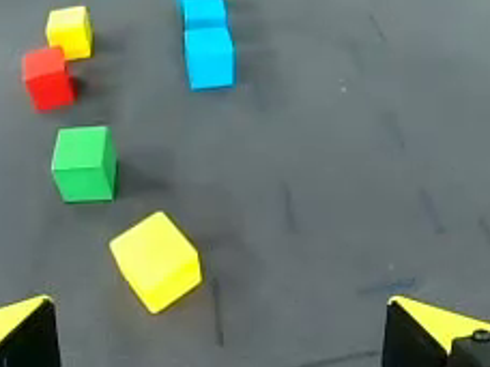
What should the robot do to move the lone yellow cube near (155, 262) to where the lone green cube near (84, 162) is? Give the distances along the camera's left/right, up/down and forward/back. left by 45 mm, then up by 42 mm, then forward by 39 mm
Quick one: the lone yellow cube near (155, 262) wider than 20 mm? yes
